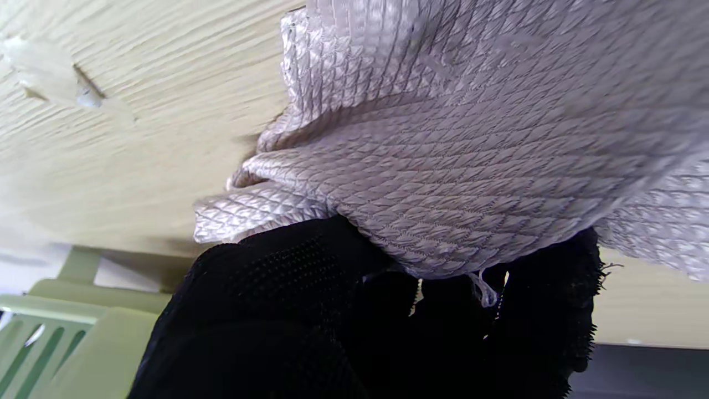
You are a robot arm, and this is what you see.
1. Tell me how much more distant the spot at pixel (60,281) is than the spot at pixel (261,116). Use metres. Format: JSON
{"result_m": 0.175}
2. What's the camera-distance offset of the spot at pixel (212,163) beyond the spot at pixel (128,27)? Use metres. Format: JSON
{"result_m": 0.055}
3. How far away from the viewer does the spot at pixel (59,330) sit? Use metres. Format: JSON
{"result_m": 0.263}
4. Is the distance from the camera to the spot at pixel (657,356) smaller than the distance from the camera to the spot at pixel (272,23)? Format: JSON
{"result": false}
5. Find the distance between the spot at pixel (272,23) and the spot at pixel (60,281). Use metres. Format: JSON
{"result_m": 0.343}
